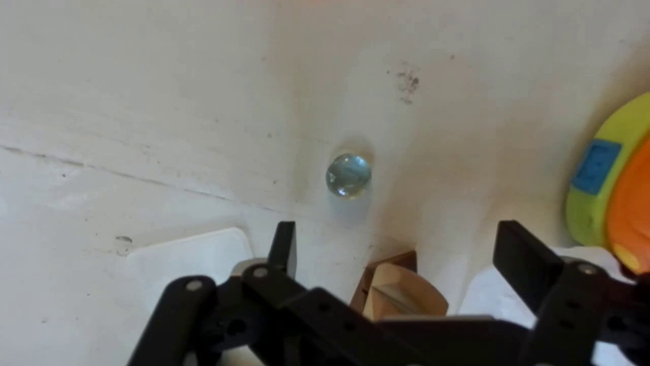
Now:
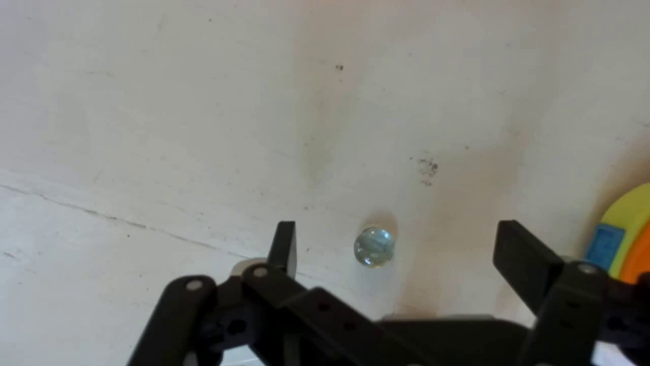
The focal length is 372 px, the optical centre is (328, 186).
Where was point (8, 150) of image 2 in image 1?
out of view
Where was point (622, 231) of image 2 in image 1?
[618, 145]
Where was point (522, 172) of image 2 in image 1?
[513, 84]
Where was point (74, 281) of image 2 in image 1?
[9, 230]
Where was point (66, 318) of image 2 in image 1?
[9, 271]
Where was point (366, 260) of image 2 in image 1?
[341, 191]
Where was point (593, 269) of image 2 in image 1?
on the gripper
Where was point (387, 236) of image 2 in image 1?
[362, 162]
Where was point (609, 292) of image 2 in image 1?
on the gripper
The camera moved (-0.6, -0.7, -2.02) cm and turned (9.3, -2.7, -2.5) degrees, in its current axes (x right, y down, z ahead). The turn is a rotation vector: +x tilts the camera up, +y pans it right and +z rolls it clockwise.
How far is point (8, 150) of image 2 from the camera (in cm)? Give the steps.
In image 1: out of view, so can't triangulate
Depth ≈ 16.5 cm
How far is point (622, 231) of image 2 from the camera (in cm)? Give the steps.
In image 1: (618, 145)
Lens distortion: small
Without the rotation = (618, 145) rotated by (-9.3, 2.7, 2.5) degrees = (647, 219)
Shift in x = 647 - 622 = 25 px
Pixels from centre = 647 - 328 = 319 px
Depth = (focal length × move right - pixels from centre × move ahead) / shift = (372 × (-0.6) - 319 × (-2.02)) / 25 = (-223.2 - (-644.38)) / 25 = 421.18 / 25 = 16.8 cm
